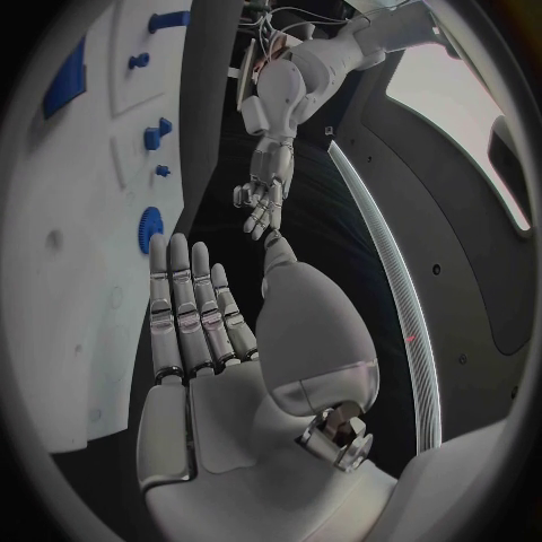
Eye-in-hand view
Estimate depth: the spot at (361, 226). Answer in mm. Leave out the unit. 1510
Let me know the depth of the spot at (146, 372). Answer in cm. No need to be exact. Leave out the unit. 21
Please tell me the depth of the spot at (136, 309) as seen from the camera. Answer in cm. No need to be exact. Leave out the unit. 18
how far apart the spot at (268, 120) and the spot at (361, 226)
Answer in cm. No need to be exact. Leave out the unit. 171
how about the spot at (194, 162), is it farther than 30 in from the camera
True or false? false
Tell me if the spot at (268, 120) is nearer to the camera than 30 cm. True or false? true
